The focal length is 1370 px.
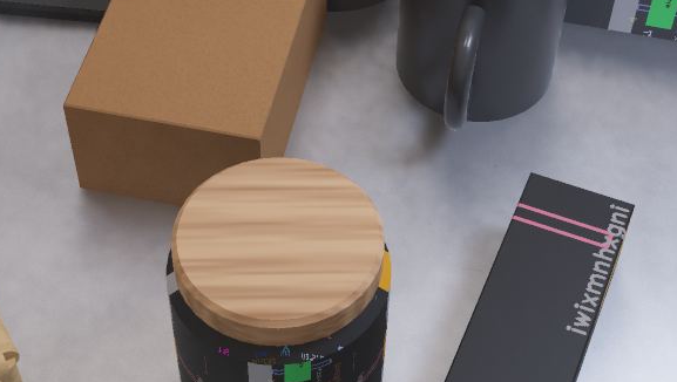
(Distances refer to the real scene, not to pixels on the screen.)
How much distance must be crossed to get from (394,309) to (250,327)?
0.131 metres

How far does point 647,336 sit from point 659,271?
0.035 meters

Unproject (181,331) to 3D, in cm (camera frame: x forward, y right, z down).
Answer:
(48.6, -5.6, 5.0)

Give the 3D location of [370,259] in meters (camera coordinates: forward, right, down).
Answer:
(0.472, 0.011, 0.024)

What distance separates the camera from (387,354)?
1.847ft

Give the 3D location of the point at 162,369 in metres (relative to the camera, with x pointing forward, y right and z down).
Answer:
(0.557, -0.071, 0.072)

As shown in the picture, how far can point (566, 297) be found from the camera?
53.3 cm

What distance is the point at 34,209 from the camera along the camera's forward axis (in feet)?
1.991

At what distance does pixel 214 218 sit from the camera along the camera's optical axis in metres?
0.482

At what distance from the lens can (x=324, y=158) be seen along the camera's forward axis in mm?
628

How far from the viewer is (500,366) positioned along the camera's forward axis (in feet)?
1.682

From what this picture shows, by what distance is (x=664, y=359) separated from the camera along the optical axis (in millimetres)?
564

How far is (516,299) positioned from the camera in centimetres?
53.2

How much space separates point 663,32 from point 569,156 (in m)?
0.094

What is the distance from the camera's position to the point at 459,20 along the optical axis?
1.957 ft
